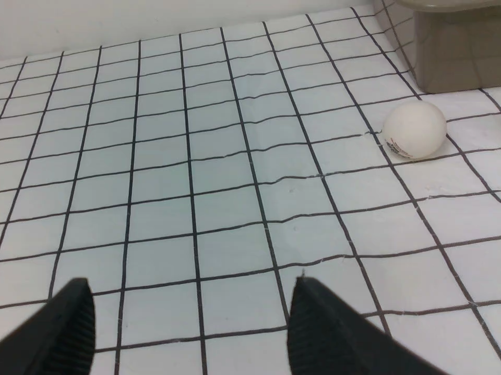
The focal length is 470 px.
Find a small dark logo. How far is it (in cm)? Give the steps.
Location: (398, 149)
Endpoints: (387, 140), (406, 157)
Size in the image = √((406 − 387)² + (157 − 140)²) = 25 px
Real size ≈ 1.8 cm
Depth = focal length × real size / size in the image = 470 × 1.8 / 25 = 33.8 cm
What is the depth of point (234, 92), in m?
0.444
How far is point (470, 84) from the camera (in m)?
0.376
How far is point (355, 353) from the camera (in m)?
0.081
